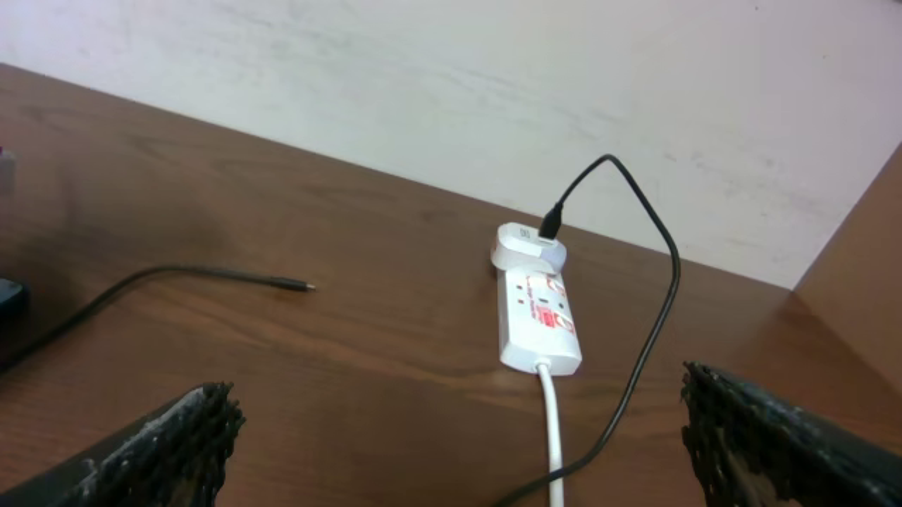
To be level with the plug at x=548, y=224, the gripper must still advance 34.8cm.
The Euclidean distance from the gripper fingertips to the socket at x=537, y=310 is 29.7cm.
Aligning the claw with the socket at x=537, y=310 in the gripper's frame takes 7.4cm to the right and 13.2cm down.
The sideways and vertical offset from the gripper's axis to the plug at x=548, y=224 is 9.8cm to the right and 9.1cm down.
